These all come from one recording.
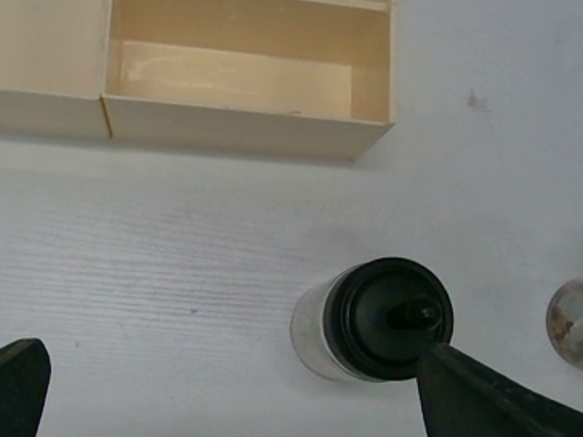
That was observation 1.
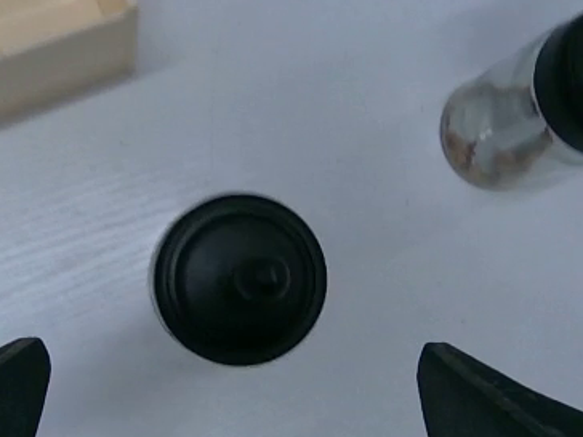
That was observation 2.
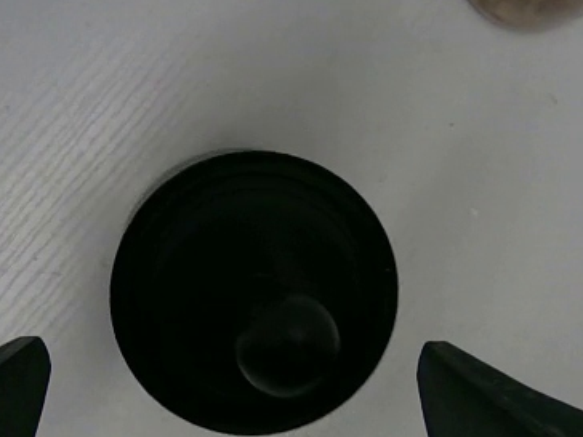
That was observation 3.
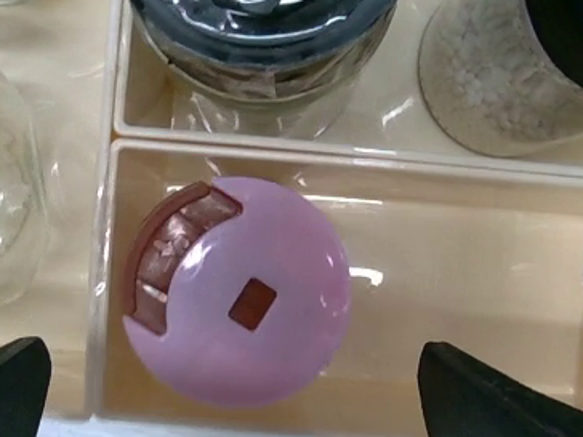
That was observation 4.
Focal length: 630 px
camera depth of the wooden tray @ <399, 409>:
20 centimetres
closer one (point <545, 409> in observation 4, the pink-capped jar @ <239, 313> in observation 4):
Point <545, 409> in observation 4
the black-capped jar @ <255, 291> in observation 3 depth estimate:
11 centimetres
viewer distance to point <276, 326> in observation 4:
12 centimetres
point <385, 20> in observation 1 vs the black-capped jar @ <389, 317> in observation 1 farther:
Point <385, 20> in observation 1
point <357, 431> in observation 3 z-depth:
25 centimetres
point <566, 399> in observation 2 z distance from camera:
36 centimetres
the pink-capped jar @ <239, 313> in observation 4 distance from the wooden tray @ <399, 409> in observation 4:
10 centimetres
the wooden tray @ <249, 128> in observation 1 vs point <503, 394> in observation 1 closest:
Point <503, 394> in observation 1
